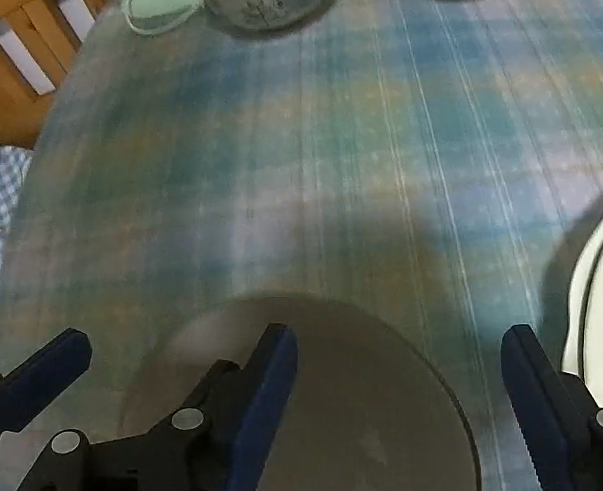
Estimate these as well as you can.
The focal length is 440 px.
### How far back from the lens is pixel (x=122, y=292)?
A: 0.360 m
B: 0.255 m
B

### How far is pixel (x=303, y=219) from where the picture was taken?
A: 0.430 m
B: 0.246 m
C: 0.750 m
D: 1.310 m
B

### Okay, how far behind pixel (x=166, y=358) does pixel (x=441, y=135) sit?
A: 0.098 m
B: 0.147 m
A

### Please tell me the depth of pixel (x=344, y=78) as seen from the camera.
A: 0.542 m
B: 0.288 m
B

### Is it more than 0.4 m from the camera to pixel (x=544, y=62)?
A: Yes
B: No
B

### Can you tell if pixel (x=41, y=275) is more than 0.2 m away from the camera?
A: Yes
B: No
A

